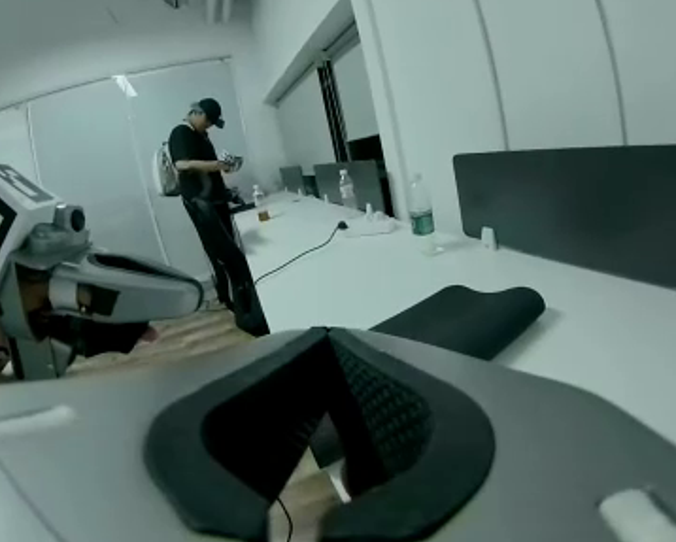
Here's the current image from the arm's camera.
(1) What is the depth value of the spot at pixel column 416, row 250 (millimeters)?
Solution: 813 mm
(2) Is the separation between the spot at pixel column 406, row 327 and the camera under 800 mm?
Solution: Yes
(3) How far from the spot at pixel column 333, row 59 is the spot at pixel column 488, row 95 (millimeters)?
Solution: 1315 mm
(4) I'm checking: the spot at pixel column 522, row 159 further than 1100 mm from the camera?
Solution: No
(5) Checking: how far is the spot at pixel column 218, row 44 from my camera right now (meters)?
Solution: 2.233 m
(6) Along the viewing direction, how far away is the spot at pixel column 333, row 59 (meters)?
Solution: 1.481 m
